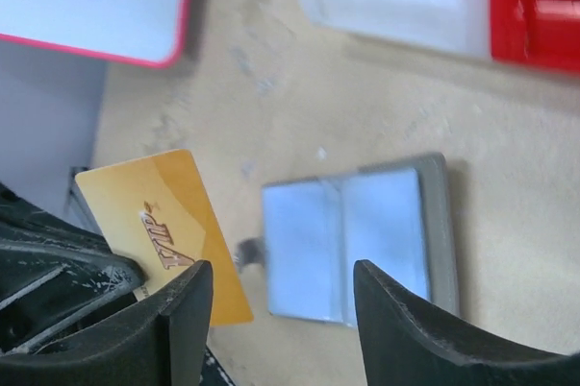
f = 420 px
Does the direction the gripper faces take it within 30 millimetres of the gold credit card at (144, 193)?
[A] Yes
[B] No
B

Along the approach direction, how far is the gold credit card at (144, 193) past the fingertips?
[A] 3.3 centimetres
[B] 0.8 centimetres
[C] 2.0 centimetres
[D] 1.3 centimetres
A

